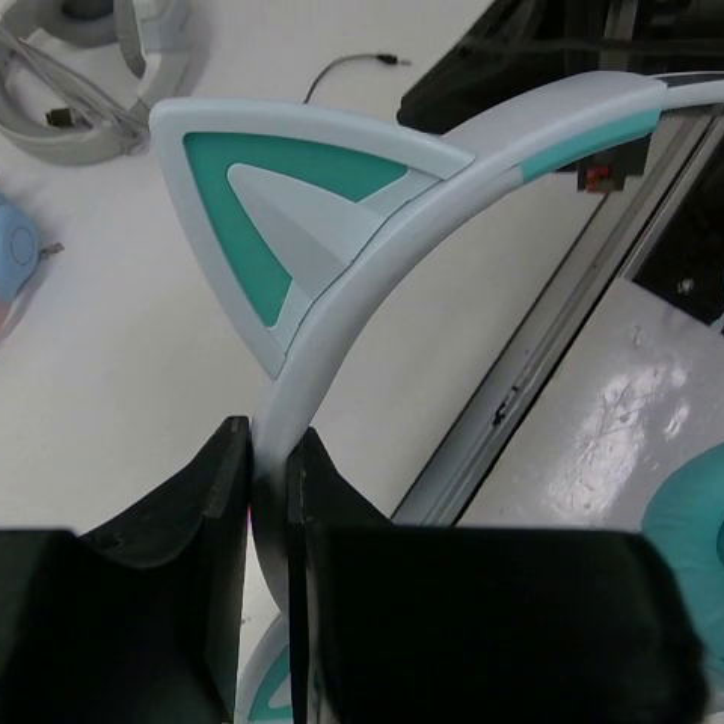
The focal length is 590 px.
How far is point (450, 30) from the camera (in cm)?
58.1
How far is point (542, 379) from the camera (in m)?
0.48
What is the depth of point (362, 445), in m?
0.47
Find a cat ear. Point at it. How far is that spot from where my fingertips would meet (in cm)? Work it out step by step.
Where the fingertips would meet: pixel (269, 433), depth ≈ 14.9 cm
Cat ear: pixel (282, 187), depth ≈ 9.9 cm
Ahead = object depth - fingertip depth = 9.9 - 14.9 = -5.0 cm
Right of the fingertips ≈ 0.4 cm
Down from the fingertips ≈ -4.7 cm
Straight-line distance = √(ahead² + right² + down²) = √((-5.0)² + 0.4² + (-4.7)²) = 6.9 cm
